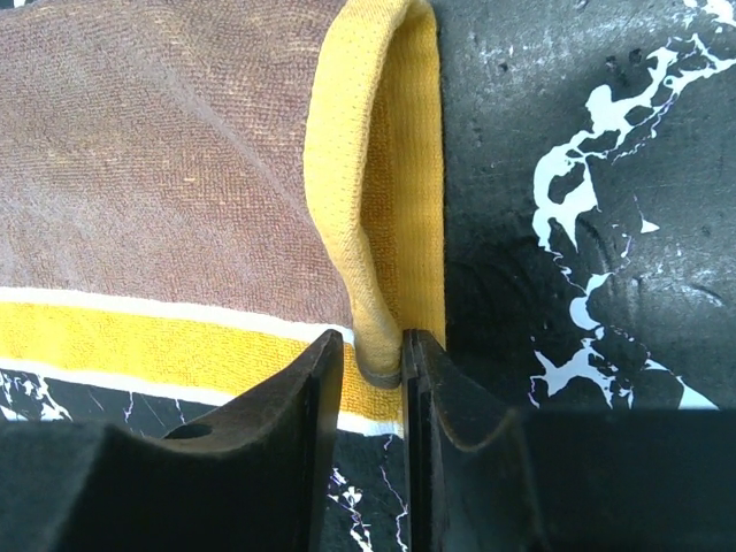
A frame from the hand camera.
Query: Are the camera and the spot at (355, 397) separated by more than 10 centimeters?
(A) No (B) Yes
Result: B
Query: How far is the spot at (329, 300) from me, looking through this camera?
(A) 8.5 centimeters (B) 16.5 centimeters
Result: B
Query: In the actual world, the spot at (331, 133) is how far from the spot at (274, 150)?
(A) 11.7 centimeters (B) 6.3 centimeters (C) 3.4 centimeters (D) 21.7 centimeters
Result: C
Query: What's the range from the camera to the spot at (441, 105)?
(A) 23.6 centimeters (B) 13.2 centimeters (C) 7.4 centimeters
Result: B
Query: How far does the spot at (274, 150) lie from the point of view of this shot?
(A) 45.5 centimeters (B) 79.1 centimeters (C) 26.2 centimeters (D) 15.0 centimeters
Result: D
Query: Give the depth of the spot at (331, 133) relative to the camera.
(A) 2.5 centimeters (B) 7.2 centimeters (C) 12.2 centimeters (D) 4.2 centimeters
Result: C
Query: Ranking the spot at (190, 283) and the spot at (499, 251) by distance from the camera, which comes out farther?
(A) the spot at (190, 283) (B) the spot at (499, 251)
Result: A
